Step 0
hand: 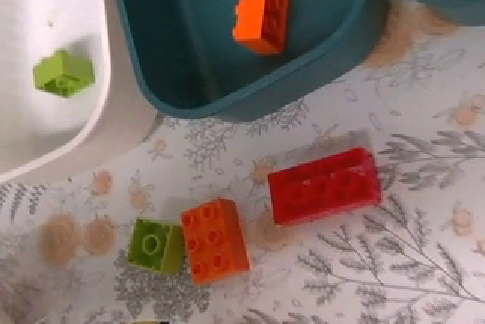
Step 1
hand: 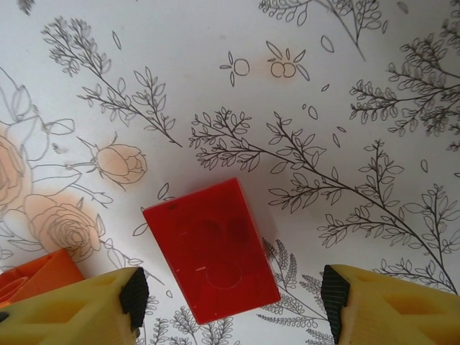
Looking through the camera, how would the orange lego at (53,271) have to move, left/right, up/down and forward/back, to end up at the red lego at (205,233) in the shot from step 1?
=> right by 6.1 centimeters, up by 1.9 centimeters, back by 1.7 centimeters
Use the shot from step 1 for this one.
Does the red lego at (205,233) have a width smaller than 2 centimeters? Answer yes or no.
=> no
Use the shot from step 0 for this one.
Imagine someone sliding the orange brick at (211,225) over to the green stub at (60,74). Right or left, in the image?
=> left
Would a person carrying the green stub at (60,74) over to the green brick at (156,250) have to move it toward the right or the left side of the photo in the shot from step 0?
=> right
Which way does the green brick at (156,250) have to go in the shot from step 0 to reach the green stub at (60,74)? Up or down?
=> up
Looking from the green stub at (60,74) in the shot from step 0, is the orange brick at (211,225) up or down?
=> down
